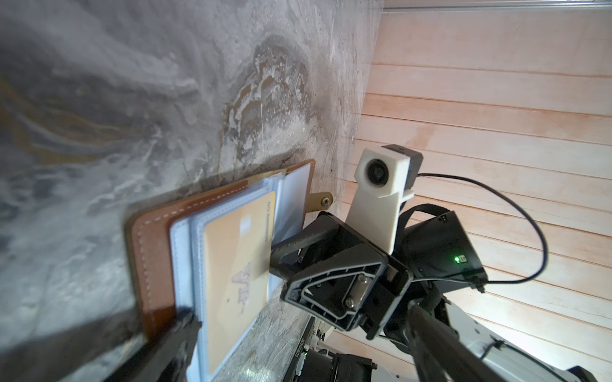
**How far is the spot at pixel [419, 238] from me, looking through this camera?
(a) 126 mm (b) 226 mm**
b

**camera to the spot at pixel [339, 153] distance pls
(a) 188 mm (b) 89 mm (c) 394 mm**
c

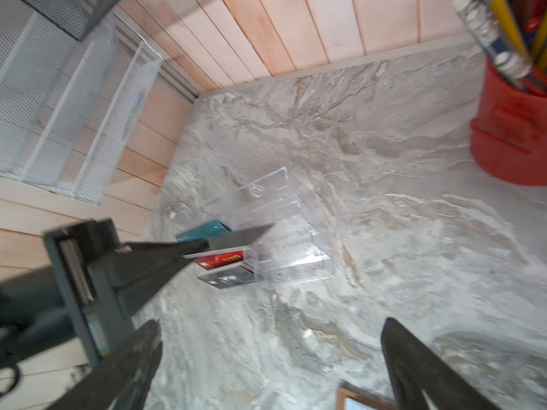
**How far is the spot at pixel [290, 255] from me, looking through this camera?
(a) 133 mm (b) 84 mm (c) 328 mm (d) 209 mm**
c

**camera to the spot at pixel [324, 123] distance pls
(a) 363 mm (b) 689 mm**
a

